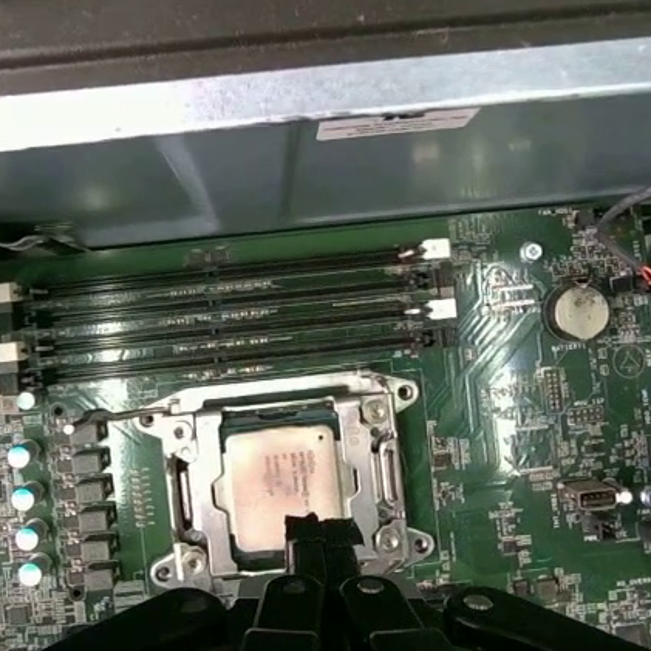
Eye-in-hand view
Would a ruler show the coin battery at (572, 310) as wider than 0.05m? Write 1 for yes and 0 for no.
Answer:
0
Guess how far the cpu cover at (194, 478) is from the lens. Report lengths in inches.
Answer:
Somewhere near 8.5in.
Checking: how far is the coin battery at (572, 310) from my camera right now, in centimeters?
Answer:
I'd say 22.0cm.
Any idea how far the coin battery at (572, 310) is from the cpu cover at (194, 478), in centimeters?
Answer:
The distance is about 14.8cm.
